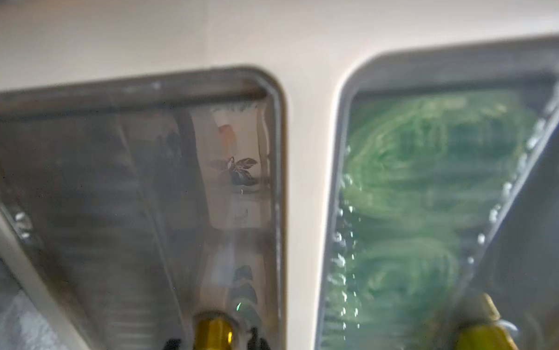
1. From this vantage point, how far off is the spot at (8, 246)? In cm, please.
6.9 centimetres
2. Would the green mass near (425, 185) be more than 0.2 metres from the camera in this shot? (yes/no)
no
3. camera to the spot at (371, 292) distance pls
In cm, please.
8.7 centimetres
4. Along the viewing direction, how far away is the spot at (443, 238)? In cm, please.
8.0 centimetres
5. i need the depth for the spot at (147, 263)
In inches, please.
3.1 inches
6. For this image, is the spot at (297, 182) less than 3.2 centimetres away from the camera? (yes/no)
no
